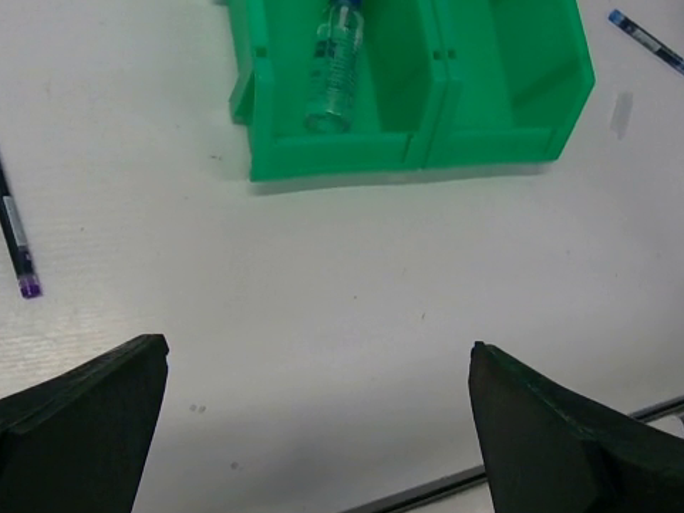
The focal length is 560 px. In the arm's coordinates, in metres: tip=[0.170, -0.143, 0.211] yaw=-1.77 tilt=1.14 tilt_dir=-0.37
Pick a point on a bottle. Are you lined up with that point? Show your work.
Bottle: at (332, 93)
Going straight down, the gripper lands at: (205, 386)
Error right in the image ~ 0.067 m
Error up in the image ~ 0.194 m
Image right, in the arm's axes = (cos(yaw), sin(yaw)) = (cos(-1.77), sin(-1.77)) = (-0.198, -0.980)
Image up, in the arm's axes = (-sin(yaw), cos(yaw)) = (0.980, -0.198)
Move = error right * image right + error up * image up = 0.067 * (-0.198, -0.980) + 0.194 * (0.980, -0.198) = (0.177, -0.104) m
Target = tip + move = (0.170, -0.143) + (0.177, -0.104) = (0.347, -0.247) m
Distance to move = sqrt(0.177**2 + (-0.104)**2) = 0.205 m
Lined up (within 0.02 m)? 0.205 >= 0.02, so no
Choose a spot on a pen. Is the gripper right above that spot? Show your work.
Pen: at (16, 240)
Going straight down, the gripper lands at: (205, 386)
Error right in the image ~ -0.110 m
Error up in the image ~ 0.076 m
Image right, in the arm's axes = (cos(yaw), sin(yaw)) = (cos(-1.77), sin(-1.77)) = (-0.198, -0.980)
Image up, in the arm's axes = (-sin(yaw), cos(yaw)) = (0.980, -0.198)
Move = error right * image right + error up * image up = -0.110 * (-0.198, -0.980) + 0.076 * (0.980, -0.198) = (0.096, 0.093) m
Target = tip + move = (0.170, -0.143) + (0.096, 0.093) = (0.266, -0.050) m
Distance to move = sqrt(0.096**2 + 0.093**2) = 0.134 m
Lined up (within 0.02 m)? 0.134 >= 0.02, so no
